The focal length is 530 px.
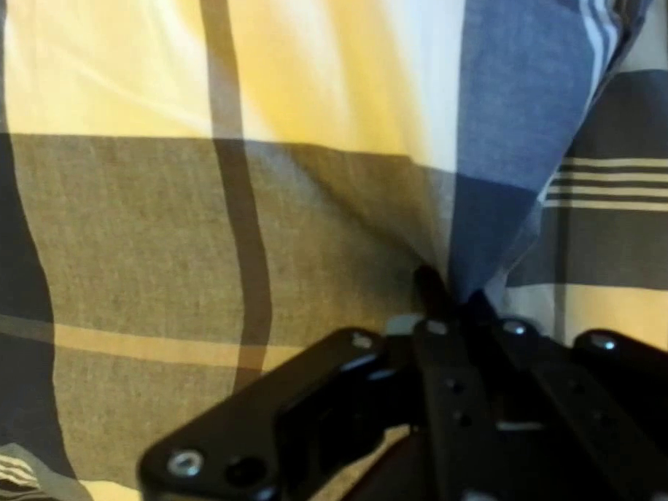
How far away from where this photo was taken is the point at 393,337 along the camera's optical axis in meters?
0.133

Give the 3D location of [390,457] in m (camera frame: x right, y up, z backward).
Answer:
(0.009, -0.035, -0.089)

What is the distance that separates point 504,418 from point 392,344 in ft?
0.097

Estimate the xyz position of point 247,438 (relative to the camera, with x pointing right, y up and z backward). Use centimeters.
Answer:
(-1.5, -3.2, -9.1)

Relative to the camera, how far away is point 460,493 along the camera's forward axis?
7.0 centimetres

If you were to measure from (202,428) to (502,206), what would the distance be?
0.096 metres

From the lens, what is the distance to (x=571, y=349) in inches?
4.81

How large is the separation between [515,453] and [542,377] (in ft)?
0.058

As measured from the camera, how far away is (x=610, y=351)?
0.115 metres

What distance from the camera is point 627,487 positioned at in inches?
2.79

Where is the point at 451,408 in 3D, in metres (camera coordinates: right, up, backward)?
(0.020, -0.027, -0.091)

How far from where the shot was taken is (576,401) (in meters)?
0.092

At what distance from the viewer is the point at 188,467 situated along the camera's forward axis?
0.277 feet

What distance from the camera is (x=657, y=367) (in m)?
0.108

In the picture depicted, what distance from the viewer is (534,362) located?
106 mm

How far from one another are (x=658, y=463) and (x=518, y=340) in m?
0.048
